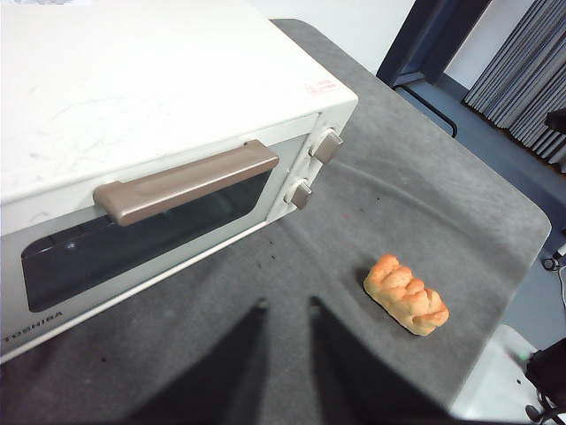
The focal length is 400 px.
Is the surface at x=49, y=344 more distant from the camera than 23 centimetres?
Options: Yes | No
Yes
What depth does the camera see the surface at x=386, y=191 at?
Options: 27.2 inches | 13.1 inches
27.2 inches
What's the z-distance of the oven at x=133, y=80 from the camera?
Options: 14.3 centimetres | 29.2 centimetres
29.2 centimetres
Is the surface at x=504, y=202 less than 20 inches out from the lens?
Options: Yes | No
No
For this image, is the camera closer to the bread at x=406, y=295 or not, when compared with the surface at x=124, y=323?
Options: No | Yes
No
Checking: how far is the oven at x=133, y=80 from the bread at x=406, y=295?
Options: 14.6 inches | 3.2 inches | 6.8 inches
14.6 inches
